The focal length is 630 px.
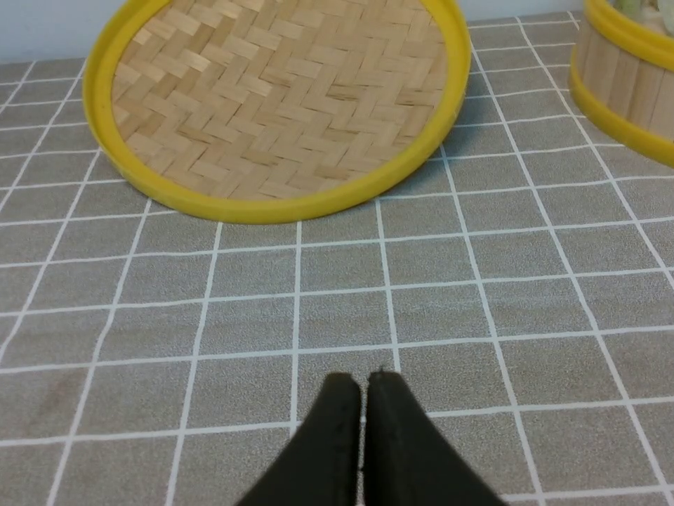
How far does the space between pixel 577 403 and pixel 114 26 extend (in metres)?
0.405

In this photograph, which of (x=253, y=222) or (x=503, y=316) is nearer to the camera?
(x=503, y=316)

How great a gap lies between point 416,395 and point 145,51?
0.334m

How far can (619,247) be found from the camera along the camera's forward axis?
0.338m

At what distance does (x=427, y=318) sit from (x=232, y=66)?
0.260m

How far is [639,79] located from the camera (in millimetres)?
383

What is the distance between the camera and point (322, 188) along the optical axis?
0.385m

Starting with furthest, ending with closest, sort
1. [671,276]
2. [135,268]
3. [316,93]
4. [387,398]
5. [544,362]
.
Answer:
[316,93] > [135,268] > [671,276] > [544,362] > [387,398]

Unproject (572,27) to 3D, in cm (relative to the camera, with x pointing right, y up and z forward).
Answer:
(20.4, 19.5, 55.1)

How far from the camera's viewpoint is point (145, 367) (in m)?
0.300

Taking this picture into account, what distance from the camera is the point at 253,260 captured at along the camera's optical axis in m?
0.352

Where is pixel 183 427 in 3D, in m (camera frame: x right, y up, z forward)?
(-0.066, -0.075, 0.273)

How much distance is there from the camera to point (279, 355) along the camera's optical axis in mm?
298

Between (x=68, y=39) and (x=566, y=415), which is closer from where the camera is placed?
(x=566, y=415)

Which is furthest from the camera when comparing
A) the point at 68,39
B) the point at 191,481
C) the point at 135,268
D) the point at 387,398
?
the point at 68,39

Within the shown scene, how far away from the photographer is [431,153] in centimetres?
39.4

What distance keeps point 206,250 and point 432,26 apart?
0.230 metres

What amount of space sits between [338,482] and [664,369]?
246 millimetres

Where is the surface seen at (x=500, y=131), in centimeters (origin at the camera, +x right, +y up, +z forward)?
(11.2, 8.3, 43.6)

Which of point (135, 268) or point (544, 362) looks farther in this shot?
point (135, 268)

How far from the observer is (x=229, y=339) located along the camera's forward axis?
0.308 m

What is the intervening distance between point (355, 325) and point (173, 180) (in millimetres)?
163

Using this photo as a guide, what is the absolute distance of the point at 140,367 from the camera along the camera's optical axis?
0.300m
